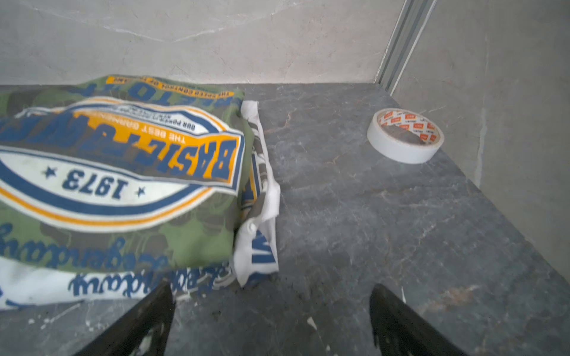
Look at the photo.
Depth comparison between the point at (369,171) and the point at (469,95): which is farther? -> point at (469,95)
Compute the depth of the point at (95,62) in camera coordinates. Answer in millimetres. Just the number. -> 374
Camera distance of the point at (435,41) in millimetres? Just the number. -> 349
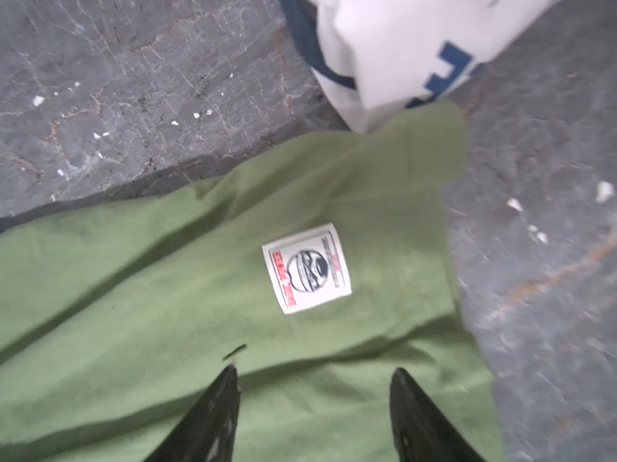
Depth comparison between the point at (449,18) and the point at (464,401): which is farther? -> point at (464,401)
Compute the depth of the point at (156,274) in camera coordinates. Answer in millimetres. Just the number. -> 144
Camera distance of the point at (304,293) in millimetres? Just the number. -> 144
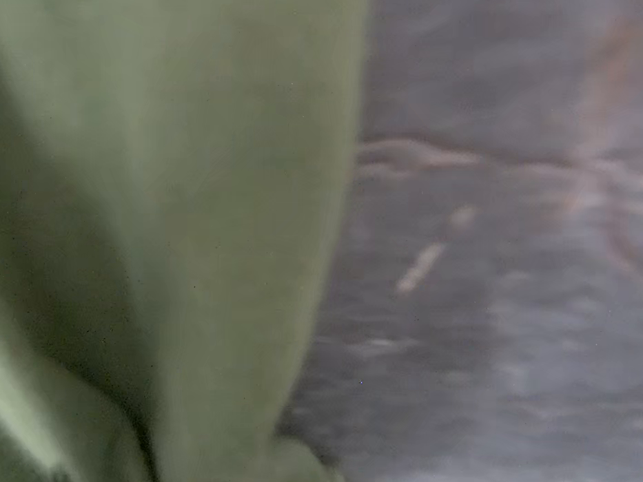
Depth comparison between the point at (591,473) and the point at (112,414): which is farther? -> point at (591,473)
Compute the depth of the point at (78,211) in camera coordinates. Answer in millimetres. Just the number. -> 57
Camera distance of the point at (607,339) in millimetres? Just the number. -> 74
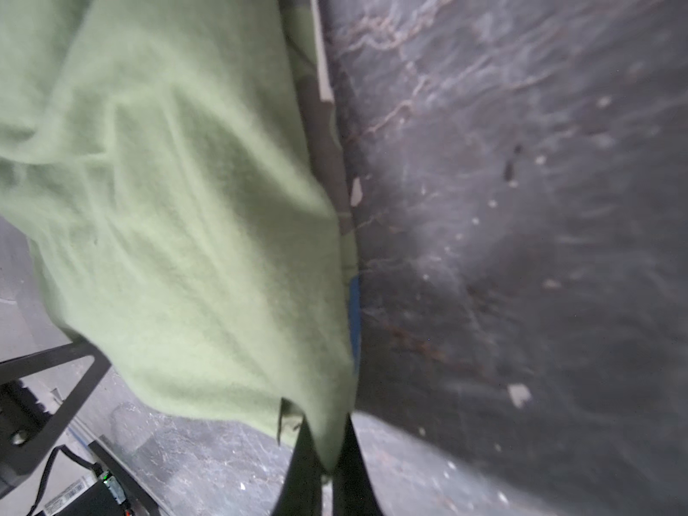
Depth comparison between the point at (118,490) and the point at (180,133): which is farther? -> point at (118,490)
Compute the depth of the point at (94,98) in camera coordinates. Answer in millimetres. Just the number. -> 71
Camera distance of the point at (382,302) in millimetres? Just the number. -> 82
